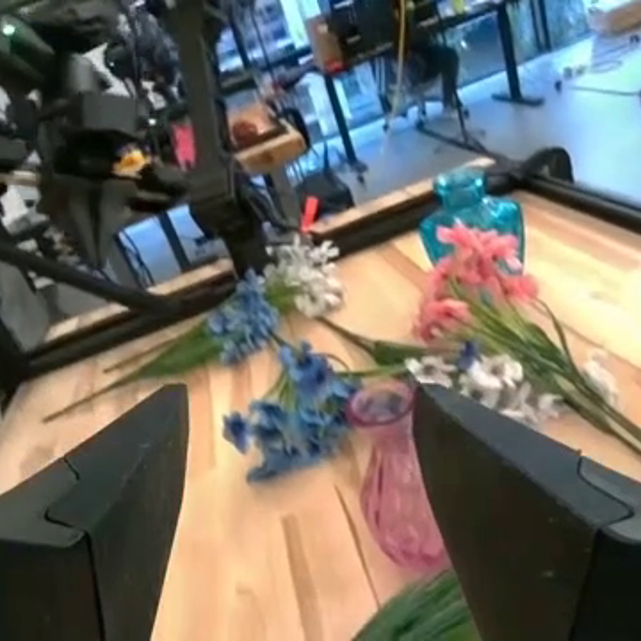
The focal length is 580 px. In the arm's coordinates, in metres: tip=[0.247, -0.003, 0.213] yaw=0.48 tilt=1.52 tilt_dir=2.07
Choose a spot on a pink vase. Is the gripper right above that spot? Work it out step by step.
Pink vase: at (396, 472)
Spot straight below the gripper: below the picture
Gap right in the picture ≈ 0.009 m
Gap up in the picture ≈ 0.152 m
Picture right, in the arm's axes = (cos(yaw), sin(yaw)) = (cos(0.48), sin(0.48)) = (0.887, 0.462)
Picture up, in the arm's axes = (-sin(yaw), cos(yaw)) = (-0.462, 0.887)
Move = gap right × picture right + gap up × picture up = 0.009 × (0.887, 0.462) + 0.152 × (-0.462, 0.887) = (-0.062, 0.139) m
Target = tip + move = (0.247, -0.003) + (-0.062, 0.139) = (0.185, 0.136) m
Distance to move = √((-0.062)² + 0.139²) = 0.152 m
Lined up (within 0.02 m)? 0.152 ≥ 0.02, so no
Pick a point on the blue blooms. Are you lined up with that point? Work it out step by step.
Blue blooms: at (282, 401)
Spot straight below the gripper: below the picture
Gap right in the picture ≈ -0.064 m
Gap up in the picture ≈ 0.328 m
Picture right, in the arm's axes = (cos(yaw), sin(yaw)) = (cos(0.48), sin(0.48)) = (0.887, 0.462)
Picture up, in the arm's axes = (-sin(yaw), cos(yaw)) = (-0.462, 0.887)
Move = gap right × picture right + gap up × picture up = -0.064 × (0.887, 0.462) + 0.328 × (-0.462, 0.887) = (-0.208, 0.261) m
Target = tip + move = (0.247, -0.003) + (-0.208, 0.261) = (0.039, 0.258) m
Distance to move = √((-0.208)² + 0.261²) = 0.334 m
Lined up (within 0.02 m)? 0.334 ≥ 0.02, so no
